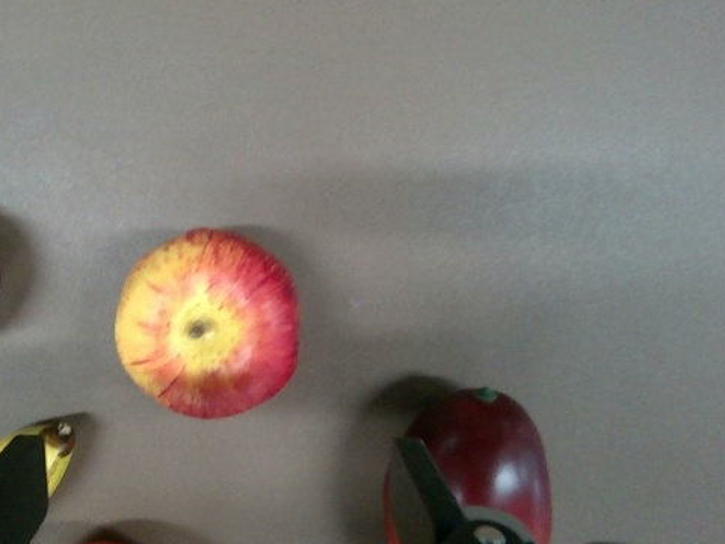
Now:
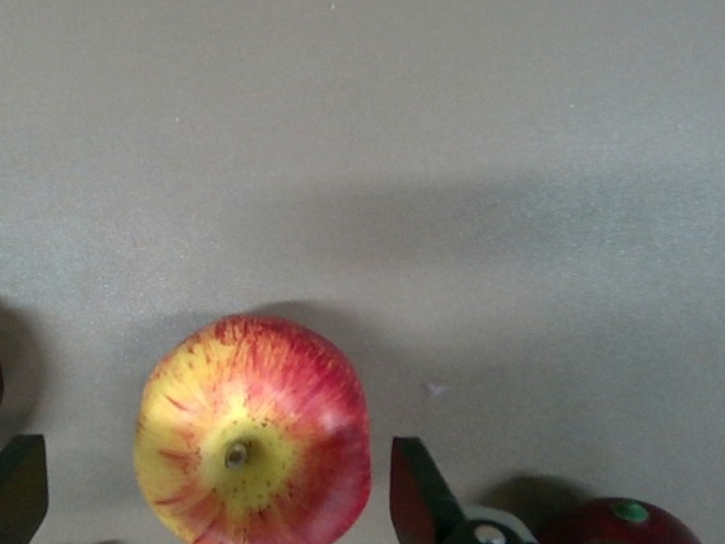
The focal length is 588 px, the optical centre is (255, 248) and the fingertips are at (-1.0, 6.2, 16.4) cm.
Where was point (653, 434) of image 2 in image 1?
[514, 348]
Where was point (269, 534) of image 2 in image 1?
[218, 389]
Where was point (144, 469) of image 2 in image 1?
[124, 337]
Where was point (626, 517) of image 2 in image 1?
[481, 398]
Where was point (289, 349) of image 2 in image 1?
[243, 252]
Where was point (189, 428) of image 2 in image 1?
[163, 306]
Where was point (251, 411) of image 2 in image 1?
[211, 296]
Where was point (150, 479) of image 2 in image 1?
[128, 345]
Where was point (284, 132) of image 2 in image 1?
[250, 85]
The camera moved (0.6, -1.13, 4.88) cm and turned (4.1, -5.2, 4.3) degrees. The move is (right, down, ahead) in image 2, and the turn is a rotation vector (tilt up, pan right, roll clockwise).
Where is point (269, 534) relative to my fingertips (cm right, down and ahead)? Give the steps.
Same point in image 1: (218, 389)
Lens distortion: small
Without the rotation = (218, 389) rotated by (-4.1, 5.2, -4.3) degrees = (284, 435)
Disparity in y = 435 − 534 = -99 px
Pixels from centre = 435 − 248 = 187 px
Depth = (focal length × move down − pixels from centre × move ahead) ÷ disparity = (588 × (-1.13) − 187 × 4.88) ÷ (-99) = (-664.44 − 912.56) ÷ (-99) = -1577 ÷ (-99) = 15.9 cm
Right of the camera = (x − centre x) × depth ÷ focal length = (269 − 255) × 15.9 ÷ 588 = 0.4 cm
Down from the camera = (y − centre y) × depth ÷ focal length = (534 − 248) × 15.9 ÷ 588 = 7.7 cm
From the fingertips = (right, down, depth) − fingertips = (0.4, 7.7, 15.9) − (-1.0, 6.2, 16.4) = (1.4, 1.5, -0.5) cm
Would the fingertips close on that exact spot? maybe
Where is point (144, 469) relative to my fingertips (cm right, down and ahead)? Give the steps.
Same point in image 1: (124, 337)
Lens distortion: small
Without the rotation = (124, 337) rotated by (-4.1, 5.2, -4.3) degrees = (186, 386)
Disparity in y = 386 − 469 = -83 px
Pixels from centre = 386 − 248 = 138 px
Depth = (focal length × move down − pixels from centre × move ahead) ÷ disparity = (588 × (-1.13) − 138 × 4.88) ÷ (-83) = (-664.44 − 673.44) ÷ (-83) = -1337.88 ÷ (-83) = 16.1 cm
Right of the camera = (x − centre x) × depth ÷ focal length = (144 − 255) × 16.1 ÷ 588 = -3.0 cm
Down from the camera = (y − centre y) × depth ÷ focal length = (469 − 248) × 16.1 ÷ 588 = 6.1 cm
From the fingertips = (right, down, depth) − fingertips = (-3.0, 6.1, 16.1) − (-1.0, 6.2, 16.4) = (-2.0, -0.1, -0.3) cm
Would the fingertips close on that exact spot? maybe
